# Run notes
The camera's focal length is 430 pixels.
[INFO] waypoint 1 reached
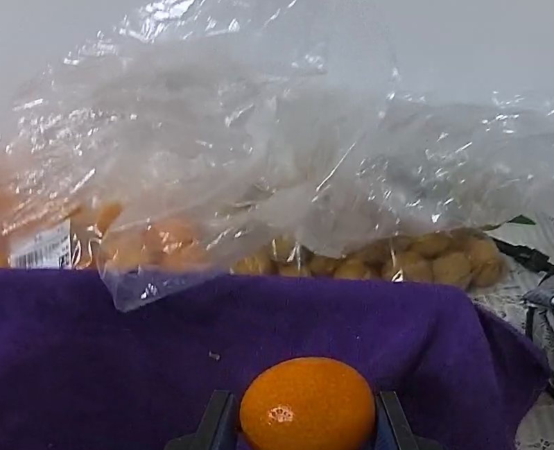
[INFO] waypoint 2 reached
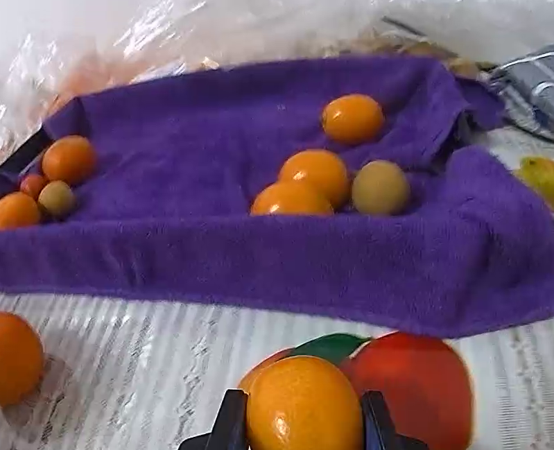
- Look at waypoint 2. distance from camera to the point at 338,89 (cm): 30.7
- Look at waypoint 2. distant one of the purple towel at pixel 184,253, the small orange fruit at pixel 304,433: purple towel
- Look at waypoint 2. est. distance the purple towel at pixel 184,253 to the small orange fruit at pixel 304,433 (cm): 9.8
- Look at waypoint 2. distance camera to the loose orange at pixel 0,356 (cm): 14.0
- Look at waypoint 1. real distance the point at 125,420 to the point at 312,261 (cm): 11.6
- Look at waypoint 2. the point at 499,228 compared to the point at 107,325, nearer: point at 499,228
